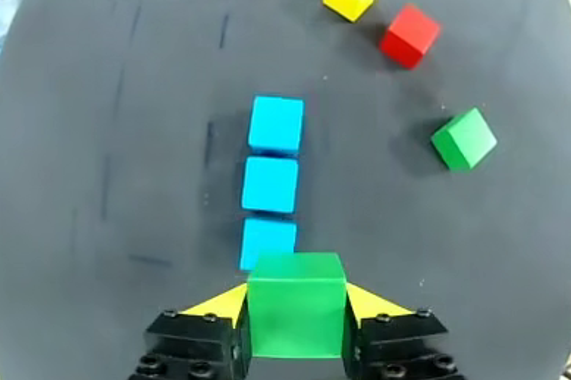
Would a block dropped immediately to the image-right of the green cube seen at column 466, row 141 crowd the space between the green cube seen at column 466, row 141 and the blue cube seen at column 273, row 126? Answer: No
Suppose the image were accidentally flipped horizontally. Would the green cube seen at column 466, row 141 then show up to the left or right of the blue cube seen at column 273, row 126? Answer: Left
